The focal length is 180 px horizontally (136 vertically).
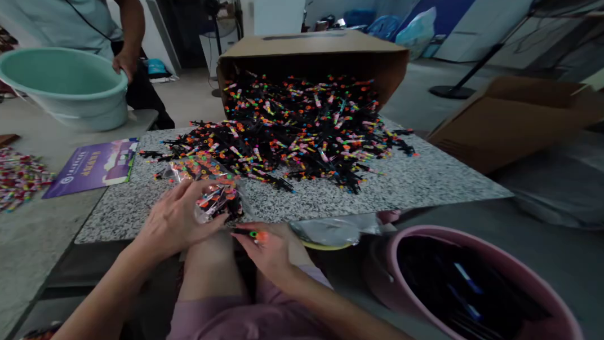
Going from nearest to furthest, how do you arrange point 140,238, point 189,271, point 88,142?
point 140,238 < point 189,271 < point 88,142

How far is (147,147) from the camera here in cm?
54.1

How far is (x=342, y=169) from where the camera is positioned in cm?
58.7

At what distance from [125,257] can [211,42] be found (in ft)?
7.829

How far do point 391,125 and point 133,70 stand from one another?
1.089m

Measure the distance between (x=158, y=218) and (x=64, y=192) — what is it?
56.2cm

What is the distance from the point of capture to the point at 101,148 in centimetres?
49.4

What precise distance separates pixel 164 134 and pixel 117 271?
2.282 ft

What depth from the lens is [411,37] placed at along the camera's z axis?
3418mm

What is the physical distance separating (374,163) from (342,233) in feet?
1.067

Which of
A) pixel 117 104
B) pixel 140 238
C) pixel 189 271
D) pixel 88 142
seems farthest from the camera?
pixel 88 142

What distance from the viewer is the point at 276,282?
294 millimetres

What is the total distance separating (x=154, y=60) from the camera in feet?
6.382

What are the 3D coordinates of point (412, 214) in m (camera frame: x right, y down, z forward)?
(0.482, 0.266, 1.053)

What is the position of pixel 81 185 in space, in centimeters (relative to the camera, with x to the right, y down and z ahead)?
(-68.0, 7.1, 37.7)

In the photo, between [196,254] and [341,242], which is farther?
[341,242]

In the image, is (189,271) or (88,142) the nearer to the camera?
(189,271)

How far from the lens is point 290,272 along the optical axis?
305mm

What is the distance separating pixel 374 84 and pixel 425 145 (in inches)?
13.76

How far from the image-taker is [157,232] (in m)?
0.175

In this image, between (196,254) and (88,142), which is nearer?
(196,254)

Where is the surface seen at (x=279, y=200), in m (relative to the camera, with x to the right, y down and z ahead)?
(-0.065, 0.107, 0.483)

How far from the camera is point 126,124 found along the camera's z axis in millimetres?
642
